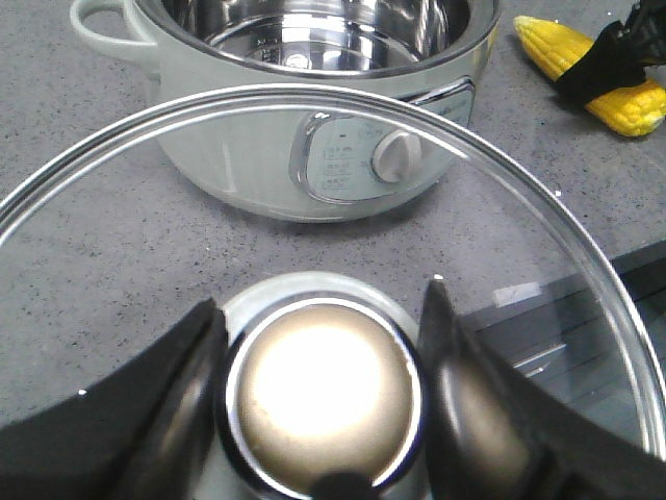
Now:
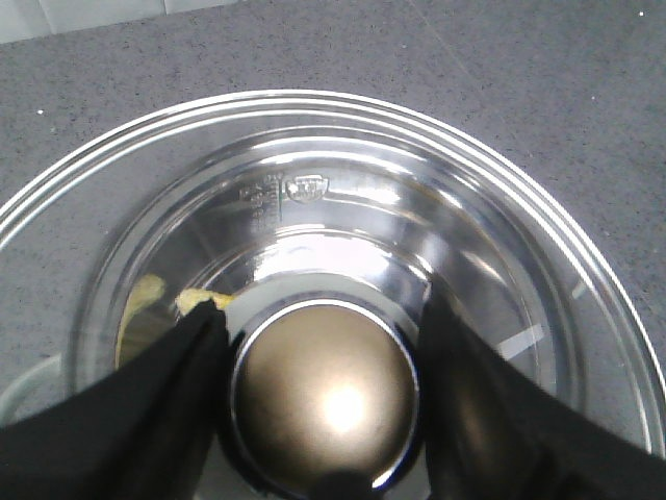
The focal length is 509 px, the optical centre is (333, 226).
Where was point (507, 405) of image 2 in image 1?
on the gripper
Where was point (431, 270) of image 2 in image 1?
out of view
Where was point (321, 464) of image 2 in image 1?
moved
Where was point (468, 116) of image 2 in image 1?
out of view
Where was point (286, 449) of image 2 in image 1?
moved
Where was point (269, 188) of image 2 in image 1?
out of view
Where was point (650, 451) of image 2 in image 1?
out of view
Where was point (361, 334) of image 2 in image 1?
moved
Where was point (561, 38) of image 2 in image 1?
out of view
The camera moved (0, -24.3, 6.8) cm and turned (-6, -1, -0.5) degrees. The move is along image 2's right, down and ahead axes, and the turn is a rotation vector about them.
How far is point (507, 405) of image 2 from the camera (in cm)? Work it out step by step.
Match in image 1: it moves with the camera, so can't triangulate
Depth ≈ 7.8 cm
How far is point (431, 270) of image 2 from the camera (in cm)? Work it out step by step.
Match in image 1: out of view, so can't triangulate
Depth ≈ 18.6 cm
